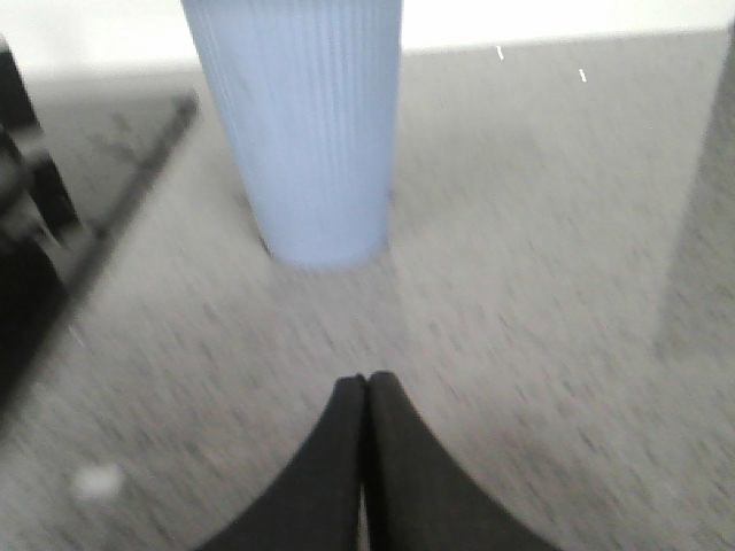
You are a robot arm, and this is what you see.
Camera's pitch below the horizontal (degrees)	35 degrees
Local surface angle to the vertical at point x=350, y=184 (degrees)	9 degrees
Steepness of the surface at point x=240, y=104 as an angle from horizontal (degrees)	83 degrees
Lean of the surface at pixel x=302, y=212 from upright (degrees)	10 degrees
